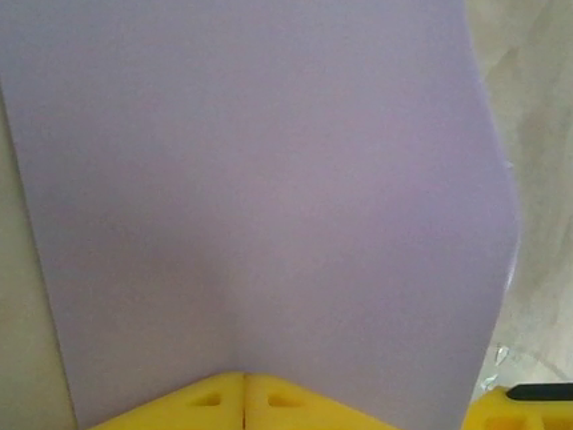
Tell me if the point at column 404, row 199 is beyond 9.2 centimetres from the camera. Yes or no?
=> yes
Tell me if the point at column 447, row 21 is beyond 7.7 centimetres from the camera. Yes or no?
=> yes
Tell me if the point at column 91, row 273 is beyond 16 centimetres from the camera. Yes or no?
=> no
